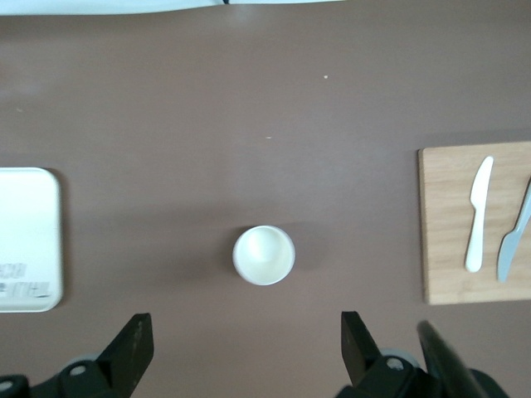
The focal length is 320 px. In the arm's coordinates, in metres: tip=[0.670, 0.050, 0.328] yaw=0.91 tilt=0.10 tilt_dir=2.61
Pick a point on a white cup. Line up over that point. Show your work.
White cup: pixel (264, 250)
Spot straight below the gripper: (260, 239)
Gap right in the picture ≈ 0.004 m
Gap up in the picture ≈ -0.018 m
Picture right, in the arm's axes = (cos(yaw), sin(yaw)) = (cos(0.91), sin(0.91)) = (0.614, 0.790)
Picture up, in the arm's axes = (-sin(yaw), cos(yaw)) = (-0.790, 0.614)
Move = gap right × picture right + gap up × picture up = 0.004 × (0.614, 0.790) + (-0.018) × (-0.790, 0.614) = (0.017, -0.008) m
Target = tip + move = (0.670, 0.050) + (0.017, -0.008) = (0.687, 0.042) m
Length of the move = √(0.017² + (-0.008)²) = 0.019 m
Lined up before the move (within 0.02 m)? 0.019 < 0.02, so yes
